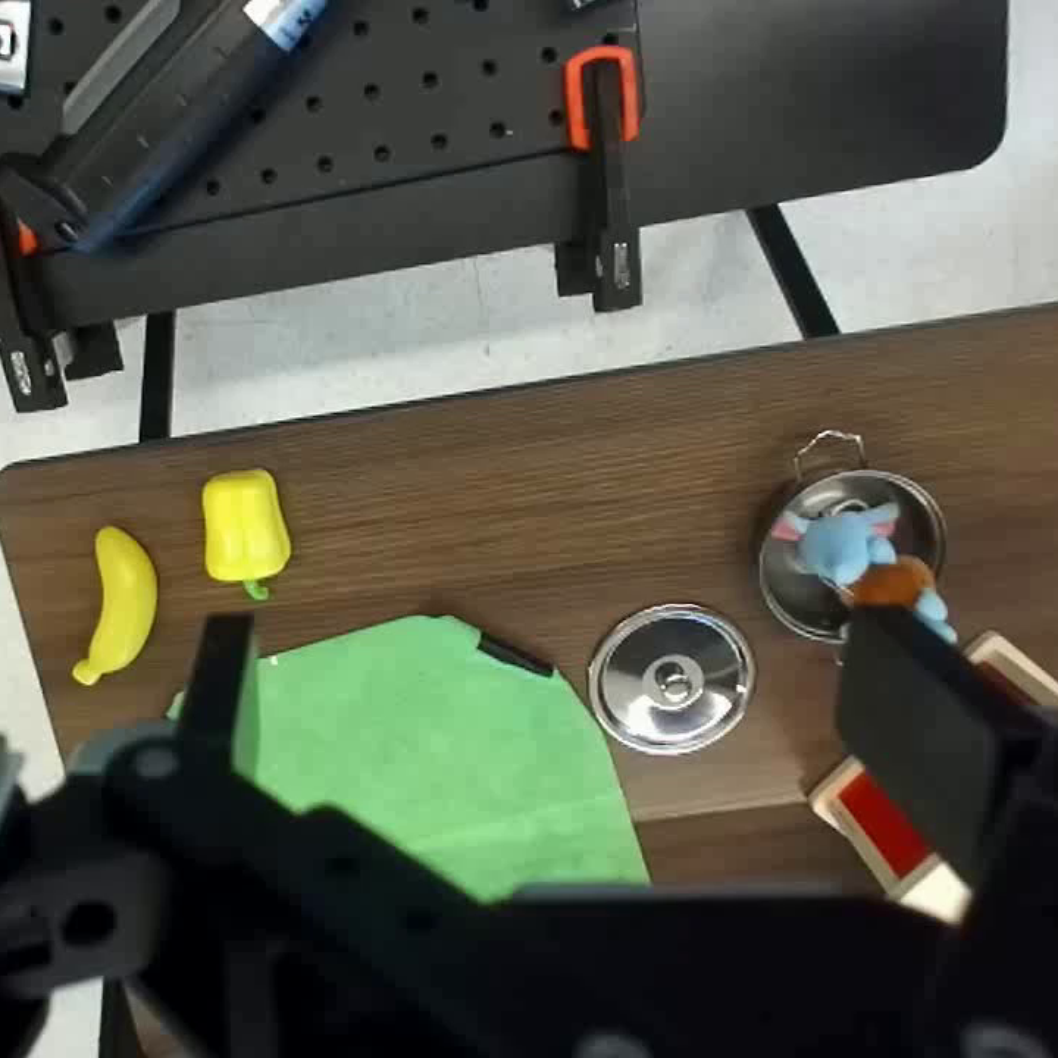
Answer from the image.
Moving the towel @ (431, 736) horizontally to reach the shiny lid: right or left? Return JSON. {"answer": "right"}
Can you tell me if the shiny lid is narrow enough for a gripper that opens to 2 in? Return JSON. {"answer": false}
